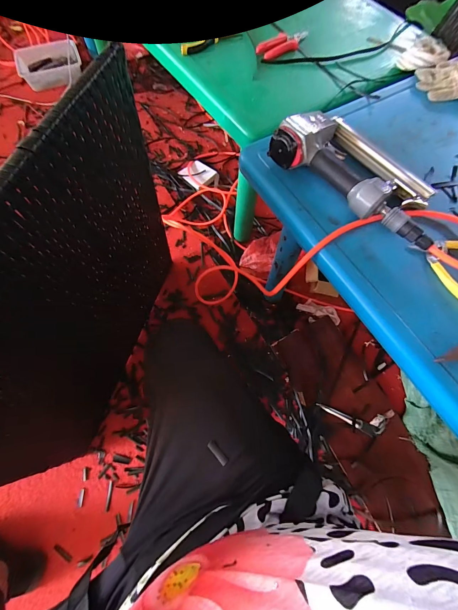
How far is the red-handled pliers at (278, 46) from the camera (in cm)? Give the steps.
Edge pixels: (256, 55), (307, 34)
Actual size parallel to the image plane ≈ 12.4 cm
Size in the image = √((307 - 256)² + (55 - 34)²) = 55 px
Focal length ≈ 280 px
Depth = focal length × actual size / size in the image = 280 × 12.4 / 55 = 63.1 cm
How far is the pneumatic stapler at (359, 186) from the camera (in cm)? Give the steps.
Edge pixels: (271, 136), (432, 241)
Actual size parallel to the image plane ≈ 30.5 cm
Size in the image = √((432 - 271)² + (241 - 136)²) = 192 px
Depth = focal length × actual size / size in the image = 280 × 30.5 / 192 = 44.5 cm
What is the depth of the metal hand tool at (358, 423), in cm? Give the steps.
Edge pixels: (315, 405), (394, 413)
Actual size parallel to the image plane ≈ 22.0 cm
Size in the image = √((394 - 315)² + (413 - 405)²) = 79 px
Depth = focal length × actual size / size in the image = 280 × 22.0 / 79 = 78.0 cm
